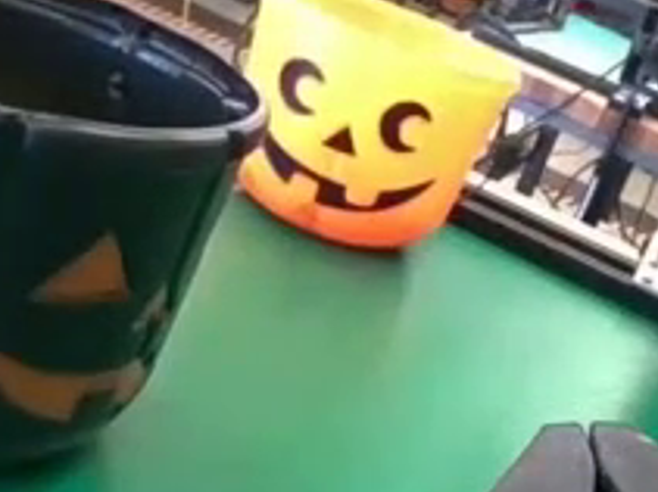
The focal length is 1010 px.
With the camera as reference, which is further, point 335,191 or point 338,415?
point 335,191

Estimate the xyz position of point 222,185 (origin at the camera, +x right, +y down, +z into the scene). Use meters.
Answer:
(-0.032, -0.019, 0.332)

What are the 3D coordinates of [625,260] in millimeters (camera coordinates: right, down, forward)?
(237, 11, 785)

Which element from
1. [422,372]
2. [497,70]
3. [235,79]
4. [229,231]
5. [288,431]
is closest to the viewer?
[235,79]

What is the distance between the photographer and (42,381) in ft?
1.063

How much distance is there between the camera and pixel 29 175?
0.280 meters

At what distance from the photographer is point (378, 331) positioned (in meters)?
0.552

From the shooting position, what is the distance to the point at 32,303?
0.996 ft

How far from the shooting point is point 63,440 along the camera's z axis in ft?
1.148

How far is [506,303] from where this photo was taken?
0.653 metres

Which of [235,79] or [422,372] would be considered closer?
[235,79]

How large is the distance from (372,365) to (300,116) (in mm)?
171

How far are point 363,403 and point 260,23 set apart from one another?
26.3 centimetres

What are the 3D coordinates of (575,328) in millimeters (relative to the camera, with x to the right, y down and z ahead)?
(163, 54, 651)

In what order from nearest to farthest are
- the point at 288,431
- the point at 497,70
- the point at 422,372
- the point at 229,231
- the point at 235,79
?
the point at 235,79 < the point at 288,431 < the point at 422,372 < the point at 229,231 < the point at 497,70

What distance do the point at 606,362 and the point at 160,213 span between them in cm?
38.5

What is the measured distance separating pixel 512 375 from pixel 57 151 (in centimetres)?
33.8

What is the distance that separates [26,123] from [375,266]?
0.383 m

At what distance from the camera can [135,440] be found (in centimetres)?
39.7

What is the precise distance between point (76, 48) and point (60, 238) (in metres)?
0.155

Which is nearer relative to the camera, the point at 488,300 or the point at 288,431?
the point at 288,431

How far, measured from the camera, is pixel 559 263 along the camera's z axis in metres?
0.750

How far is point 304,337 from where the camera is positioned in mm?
520
